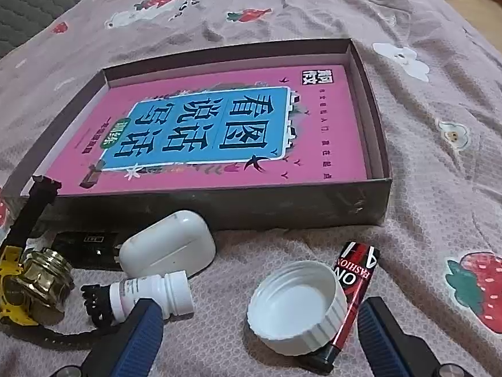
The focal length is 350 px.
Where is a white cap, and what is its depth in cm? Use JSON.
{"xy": [296, 311], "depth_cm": 17.6}
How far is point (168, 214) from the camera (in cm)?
22.0
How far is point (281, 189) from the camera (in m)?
0.196
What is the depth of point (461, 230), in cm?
20.3
